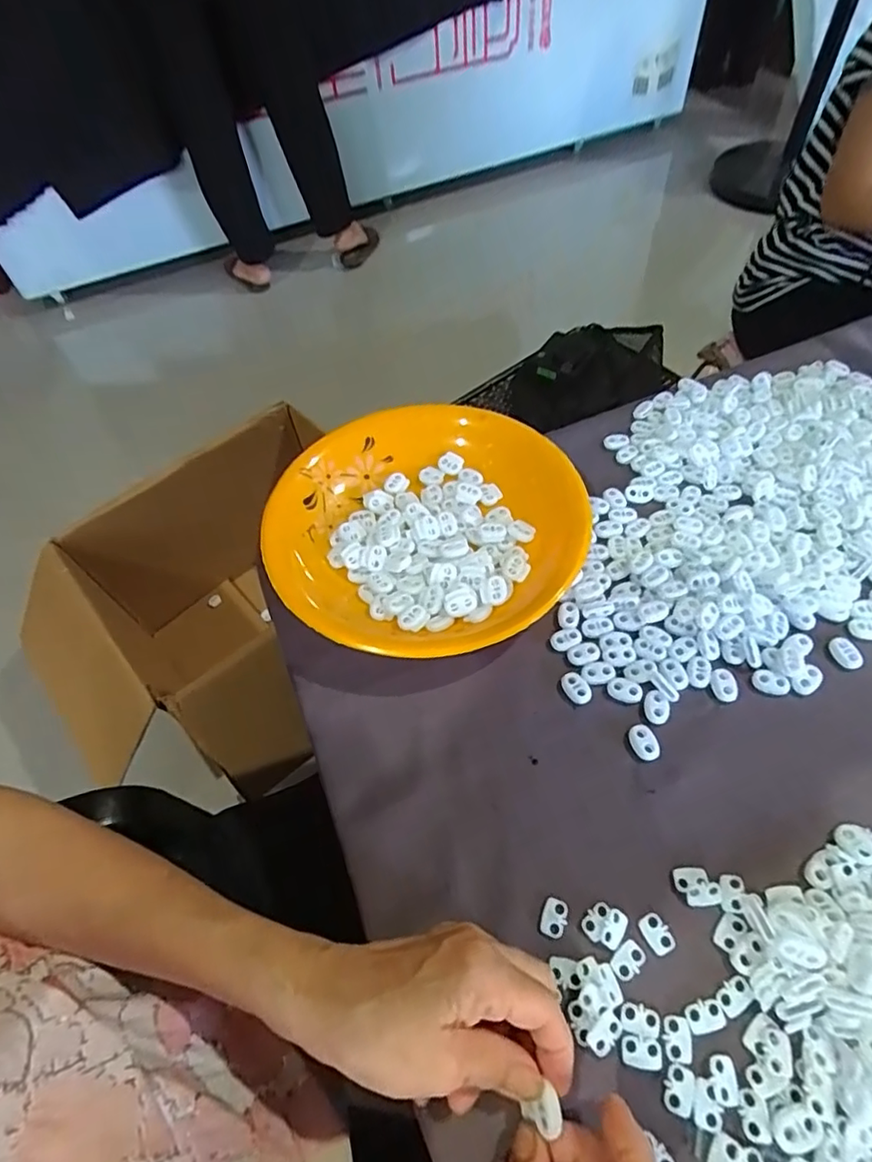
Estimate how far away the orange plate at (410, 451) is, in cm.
45.4
